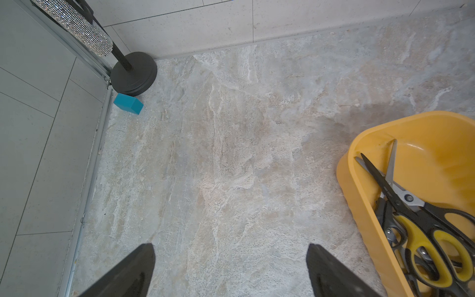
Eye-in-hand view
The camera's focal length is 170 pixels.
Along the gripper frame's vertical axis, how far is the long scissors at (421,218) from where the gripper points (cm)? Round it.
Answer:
It's 8 cm down.
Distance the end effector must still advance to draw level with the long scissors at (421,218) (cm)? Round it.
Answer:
10 cm in the pointing direction.
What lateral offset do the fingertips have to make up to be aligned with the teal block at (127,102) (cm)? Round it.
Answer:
Looks like 22 cm to the left.
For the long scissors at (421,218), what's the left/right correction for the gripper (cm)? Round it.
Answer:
Around 25 cm to the right.
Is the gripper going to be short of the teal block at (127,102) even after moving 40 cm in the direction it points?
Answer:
no
